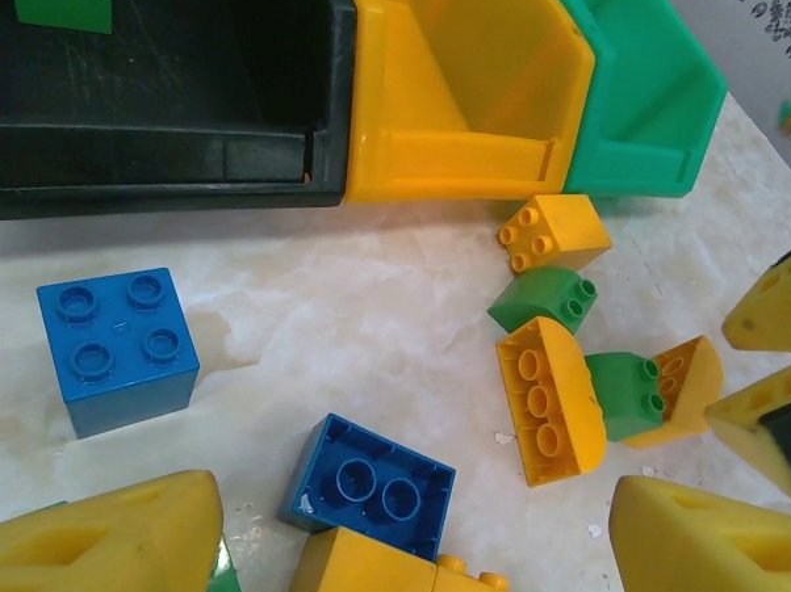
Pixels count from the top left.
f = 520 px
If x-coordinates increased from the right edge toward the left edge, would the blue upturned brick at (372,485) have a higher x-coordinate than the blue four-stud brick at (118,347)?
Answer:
no
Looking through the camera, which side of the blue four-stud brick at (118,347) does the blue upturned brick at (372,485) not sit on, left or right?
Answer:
left
